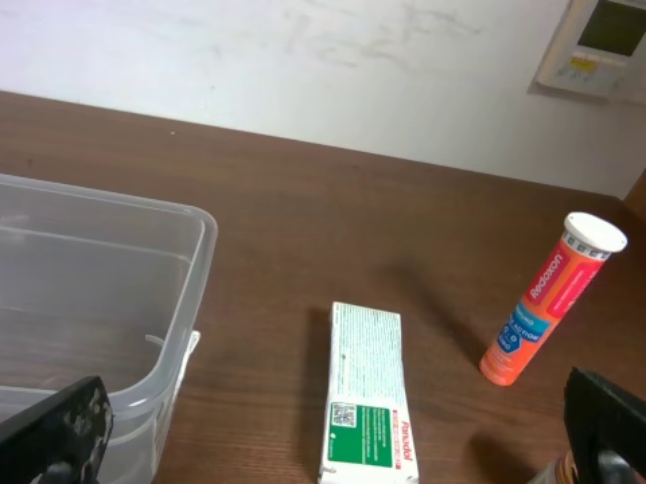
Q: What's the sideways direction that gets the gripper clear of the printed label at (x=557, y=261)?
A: Left
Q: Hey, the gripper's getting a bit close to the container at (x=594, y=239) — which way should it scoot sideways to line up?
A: Right
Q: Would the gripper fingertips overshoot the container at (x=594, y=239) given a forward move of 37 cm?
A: Yes
